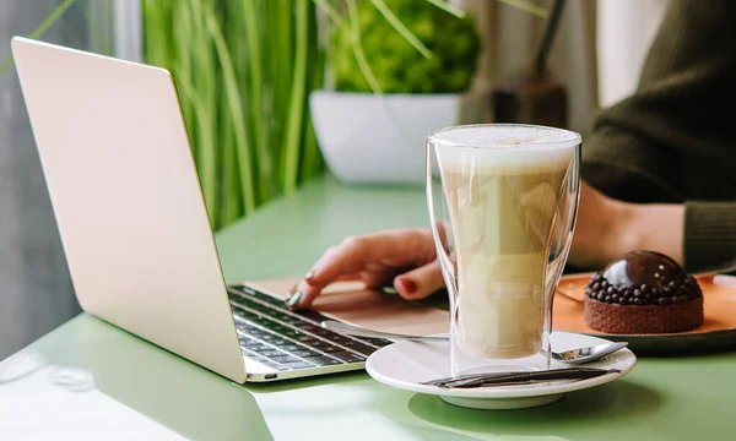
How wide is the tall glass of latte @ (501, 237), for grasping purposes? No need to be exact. around 3 in
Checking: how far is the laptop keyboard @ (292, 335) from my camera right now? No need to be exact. around 37 in
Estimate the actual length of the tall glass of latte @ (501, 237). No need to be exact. around 5 in
